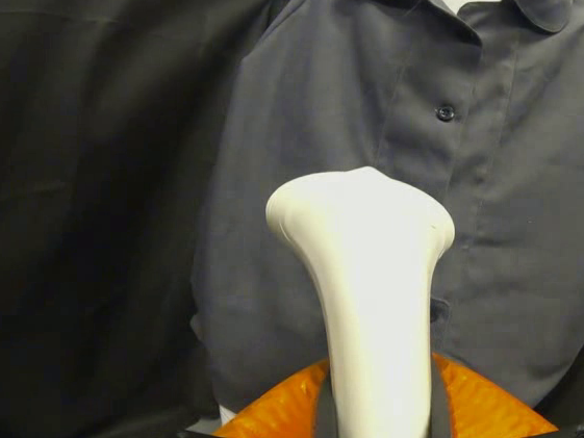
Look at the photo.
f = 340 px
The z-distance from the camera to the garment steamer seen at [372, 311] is 11.1 cm.
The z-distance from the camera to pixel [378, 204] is 13.3 cm.
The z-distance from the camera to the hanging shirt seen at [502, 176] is 25.2 cm.
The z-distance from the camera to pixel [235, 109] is 30.7 cm.
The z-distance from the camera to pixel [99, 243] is 78.5 cm.
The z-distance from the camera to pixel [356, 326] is 11.0 cm.
